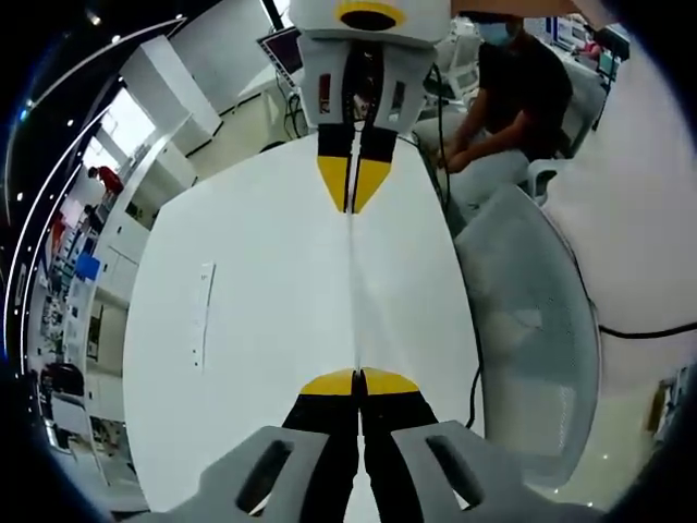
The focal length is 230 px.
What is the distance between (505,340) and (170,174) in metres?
3.332

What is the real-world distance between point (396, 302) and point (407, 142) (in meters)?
0.436

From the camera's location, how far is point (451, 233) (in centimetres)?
43.3

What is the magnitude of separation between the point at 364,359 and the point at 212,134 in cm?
446.3

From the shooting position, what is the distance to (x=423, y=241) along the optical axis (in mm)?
418

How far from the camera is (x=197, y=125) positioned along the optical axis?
2.705m

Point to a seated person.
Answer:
(512, 98)

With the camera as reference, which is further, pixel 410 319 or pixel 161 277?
pixel 161 277

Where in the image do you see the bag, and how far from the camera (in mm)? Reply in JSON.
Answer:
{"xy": [352, 294], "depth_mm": 408}

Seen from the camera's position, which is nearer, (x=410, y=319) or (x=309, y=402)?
(x=309, y=402)

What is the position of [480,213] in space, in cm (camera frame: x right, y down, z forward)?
(21.0, -8.1, 33.8)

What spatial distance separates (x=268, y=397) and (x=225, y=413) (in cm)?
13.0

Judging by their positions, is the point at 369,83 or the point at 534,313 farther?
the point at 534,313

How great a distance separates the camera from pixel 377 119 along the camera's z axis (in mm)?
123

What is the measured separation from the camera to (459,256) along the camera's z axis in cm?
40.0

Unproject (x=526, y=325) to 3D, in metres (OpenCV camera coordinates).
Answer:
(0.256, 0.094, 0.264)

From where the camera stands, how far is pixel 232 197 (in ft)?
2.130

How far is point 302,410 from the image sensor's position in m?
0.070

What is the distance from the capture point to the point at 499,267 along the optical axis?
0.313 metres
